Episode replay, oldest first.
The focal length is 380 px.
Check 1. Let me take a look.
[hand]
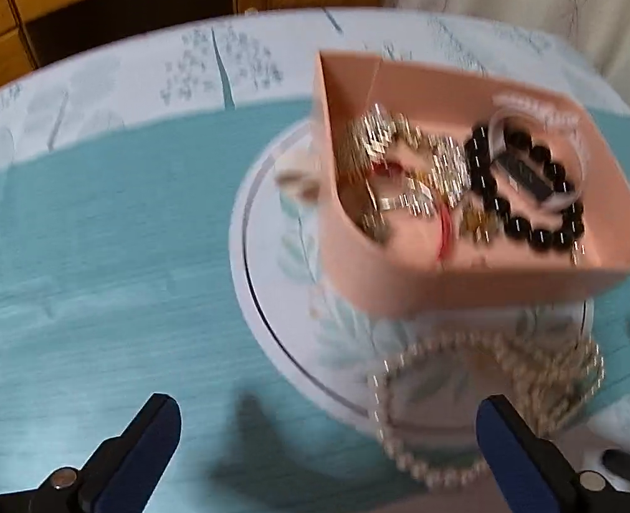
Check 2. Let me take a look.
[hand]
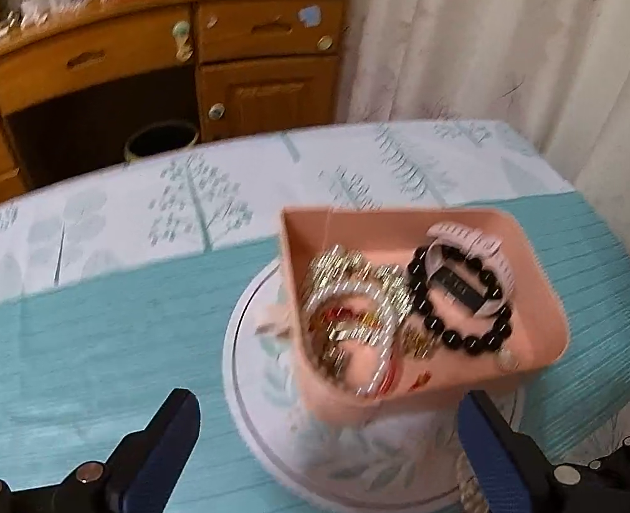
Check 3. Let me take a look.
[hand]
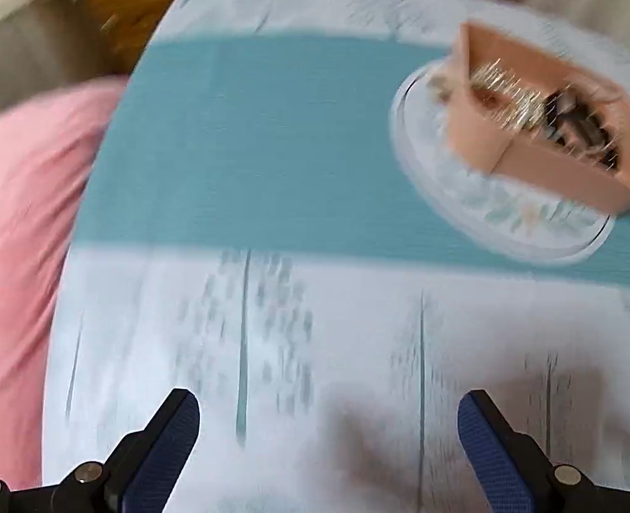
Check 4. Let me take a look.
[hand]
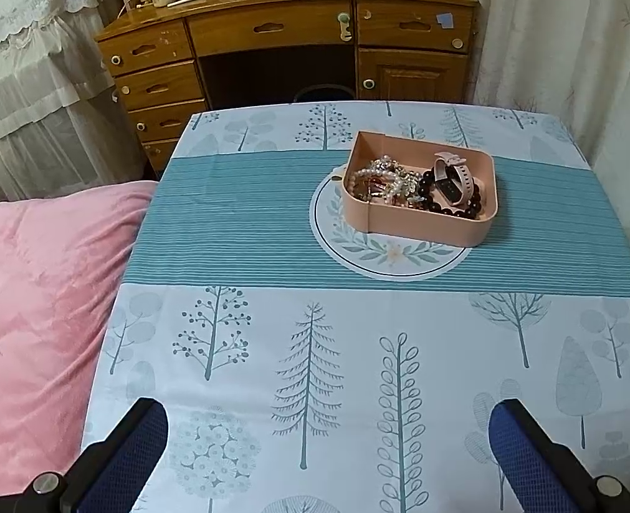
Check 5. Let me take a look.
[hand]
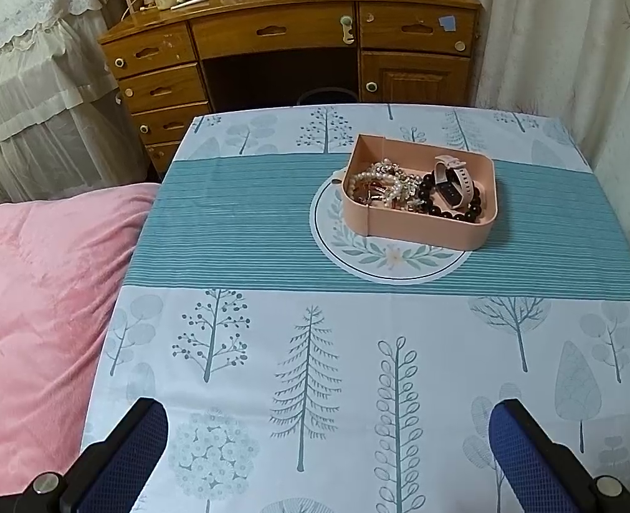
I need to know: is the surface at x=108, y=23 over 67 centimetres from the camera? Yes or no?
yes
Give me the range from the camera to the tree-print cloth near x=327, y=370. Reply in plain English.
I'd estimate 34.7 centimetres.
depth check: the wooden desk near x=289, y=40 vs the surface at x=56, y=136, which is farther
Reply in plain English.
The surface at x=56, y=136 is further.
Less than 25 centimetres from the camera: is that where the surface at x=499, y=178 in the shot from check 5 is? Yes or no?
no
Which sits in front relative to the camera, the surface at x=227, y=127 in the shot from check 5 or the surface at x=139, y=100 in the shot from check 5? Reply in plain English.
The closer one is the surface at x=227, y=127 in the shot from check 5.
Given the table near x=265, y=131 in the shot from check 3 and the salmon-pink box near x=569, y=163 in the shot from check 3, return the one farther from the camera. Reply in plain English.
My answer is the table.
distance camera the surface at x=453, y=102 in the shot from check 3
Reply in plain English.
I'd estimate 23.3 centimetres.
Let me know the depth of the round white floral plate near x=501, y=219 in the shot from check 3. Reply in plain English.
Around 24.0 centimetres.
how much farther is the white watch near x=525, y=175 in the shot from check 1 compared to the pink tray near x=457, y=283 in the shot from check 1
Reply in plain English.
6.6 centimetres behind.
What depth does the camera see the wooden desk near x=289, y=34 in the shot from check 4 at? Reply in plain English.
That's 98.9 centimetres.
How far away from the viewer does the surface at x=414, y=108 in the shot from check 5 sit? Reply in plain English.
Roughly 59.2 centimetres from the viewpoint.
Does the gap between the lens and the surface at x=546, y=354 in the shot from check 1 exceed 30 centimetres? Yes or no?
no
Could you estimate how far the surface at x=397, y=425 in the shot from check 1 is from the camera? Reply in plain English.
14.3 centimetres.
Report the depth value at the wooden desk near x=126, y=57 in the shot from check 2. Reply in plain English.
68.1 centimetres from the camera.
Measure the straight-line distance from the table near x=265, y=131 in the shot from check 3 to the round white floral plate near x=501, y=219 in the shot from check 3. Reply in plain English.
Around 17.7 centimetres, point to point.
